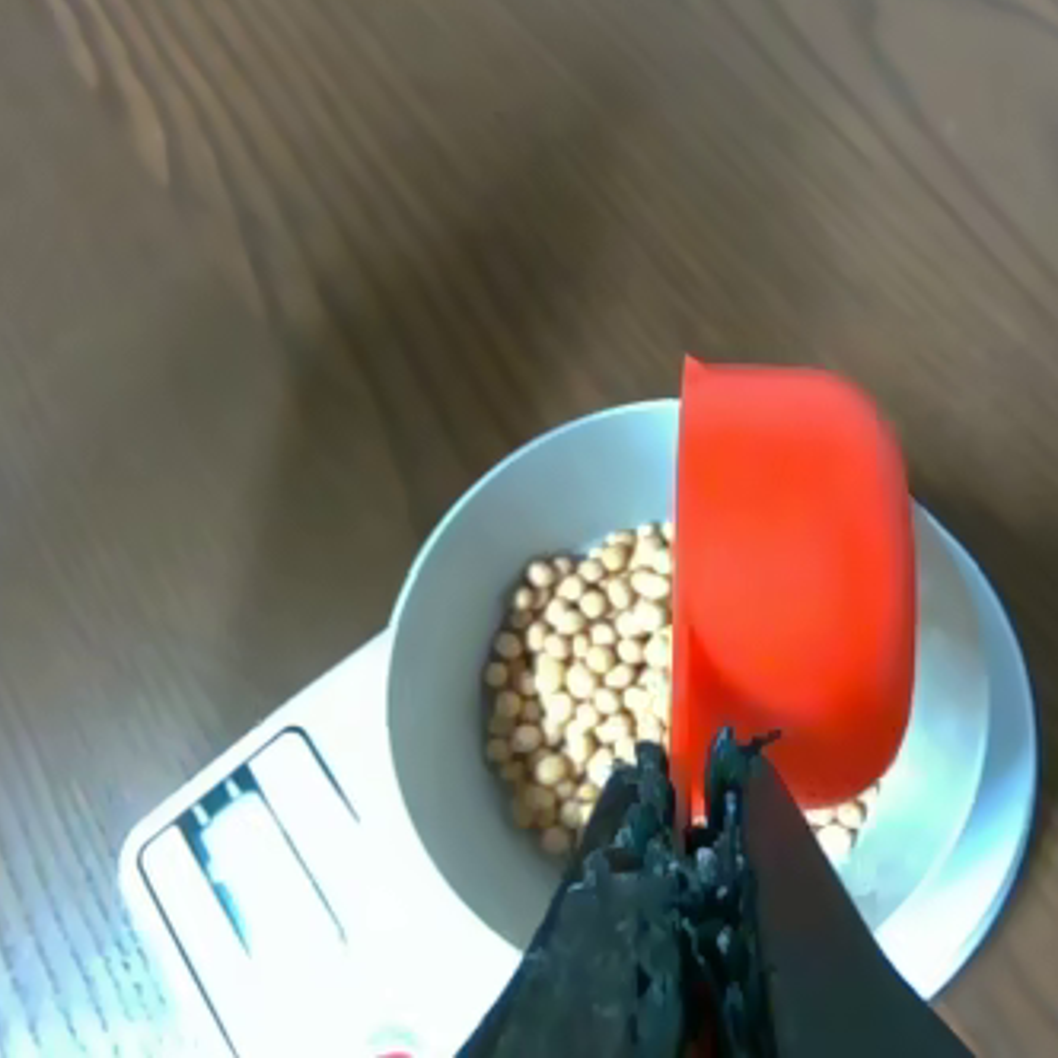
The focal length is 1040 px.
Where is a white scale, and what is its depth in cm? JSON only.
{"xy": [323, 948], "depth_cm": 25.1}
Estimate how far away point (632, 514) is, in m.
0.254
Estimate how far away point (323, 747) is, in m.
0.268
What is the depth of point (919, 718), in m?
0.218
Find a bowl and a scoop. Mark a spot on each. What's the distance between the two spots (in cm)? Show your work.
Bowl: at (584, 482), depth: about 23.9 cm
Scoop: at (788, 501), depth: about 12.7 cm
Offset in the image plane: about 3.3 cm
Depth offset = 23.9 - 12.7 = 11.2 cm
Distance = sqrt(offset in the image plane^2 + depth offset^2) = sqrt(3.3^2 + 11.2^2) = 11.7 cm
